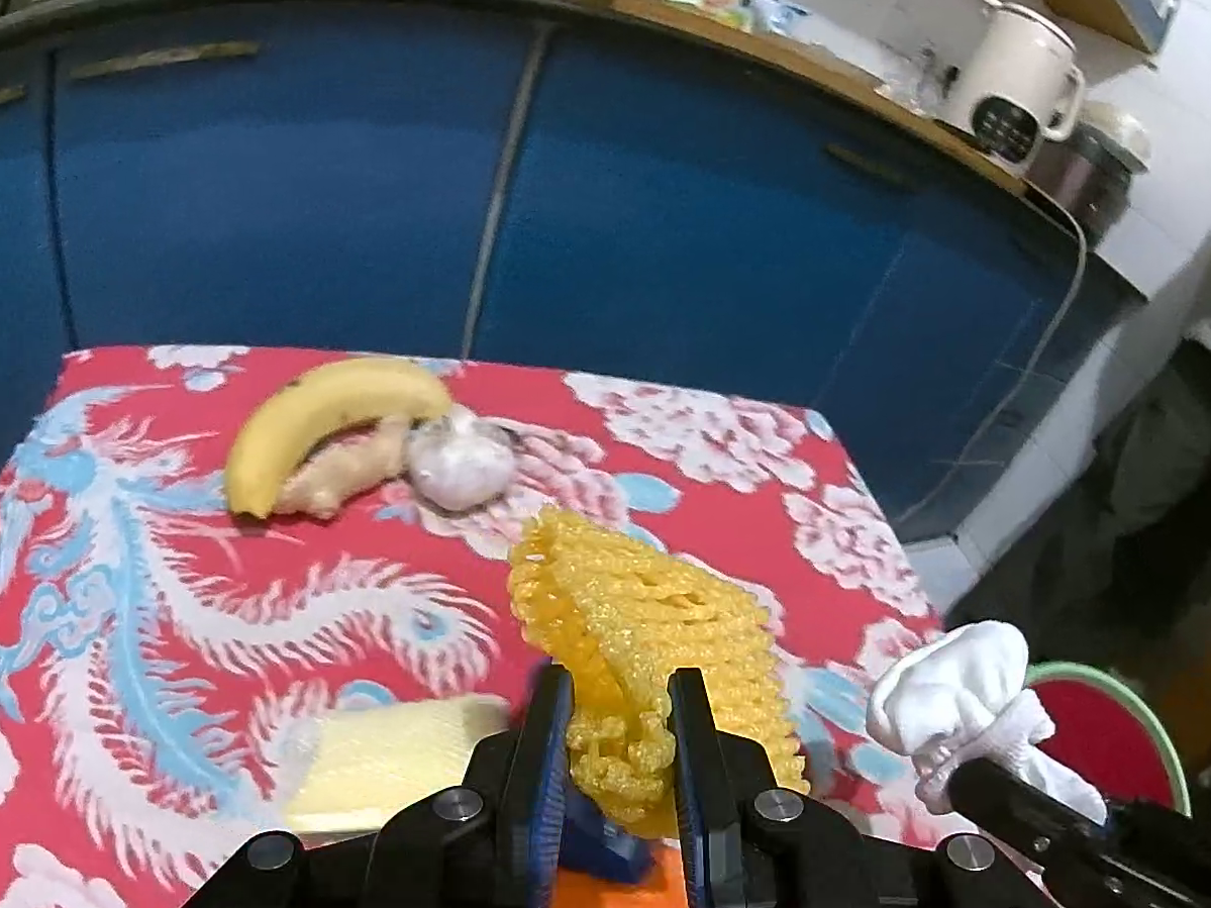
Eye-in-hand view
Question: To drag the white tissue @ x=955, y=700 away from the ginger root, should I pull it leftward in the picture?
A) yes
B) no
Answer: B

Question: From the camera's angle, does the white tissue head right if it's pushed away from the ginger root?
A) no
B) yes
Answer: B

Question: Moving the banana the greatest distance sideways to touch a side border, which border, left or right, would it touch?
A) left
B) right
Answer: B

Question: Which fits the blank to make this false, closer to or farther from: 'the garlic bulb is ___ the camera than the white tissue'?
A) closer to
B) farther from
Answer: A

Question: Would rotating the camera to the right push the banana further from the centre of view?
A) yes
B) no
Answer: A

